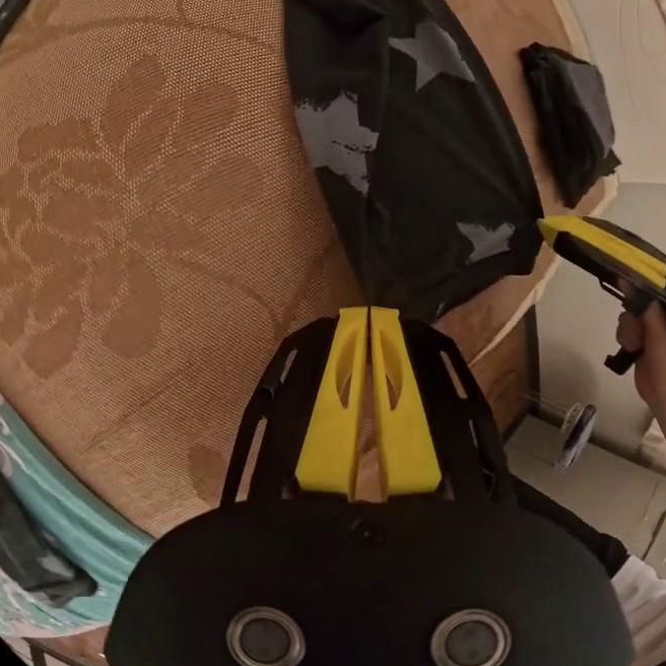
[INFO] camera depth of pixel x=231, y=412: 20.1 cm
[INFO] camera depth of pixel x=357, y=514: 5.3 cm
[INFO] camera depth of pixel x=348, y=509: 5.4 cm
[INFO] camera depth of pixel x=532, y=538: 4.1 cm
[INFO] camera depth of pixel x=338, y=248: 21.2 cm
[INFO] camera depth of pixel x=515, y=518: 4.5 cm
